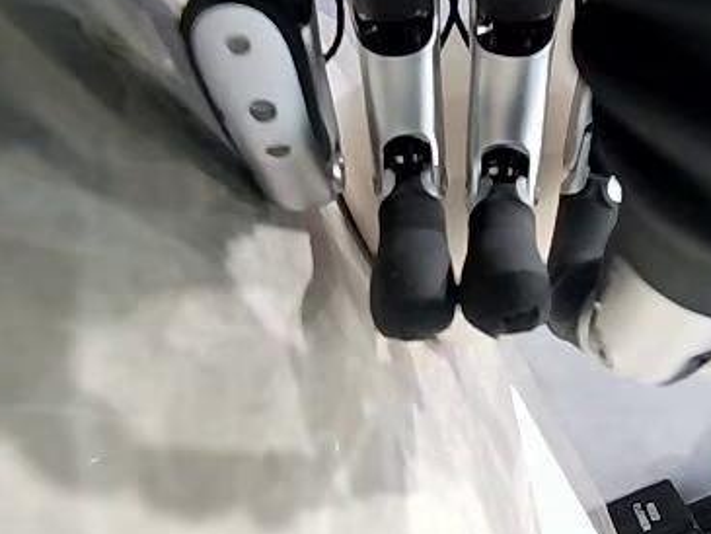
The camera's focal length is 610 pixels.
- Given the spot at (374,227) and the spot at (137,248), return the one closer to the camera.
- The spot at (137,248), I think.
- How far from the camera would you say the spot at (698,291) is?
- Around 6.7 cm.
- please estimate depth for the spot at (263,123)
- About 9.2 cm from the camera.
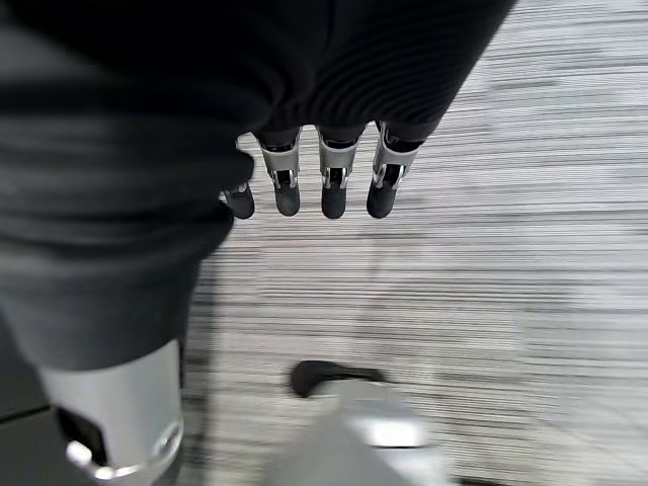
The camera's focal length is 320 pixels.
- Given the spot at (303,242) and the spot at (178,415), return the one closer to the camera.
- The spot at (178,415), I think.
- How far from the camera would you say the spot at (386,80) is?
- Around 7.3 cm.
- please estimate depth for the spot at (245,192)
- About 16.1 cm from the camera.
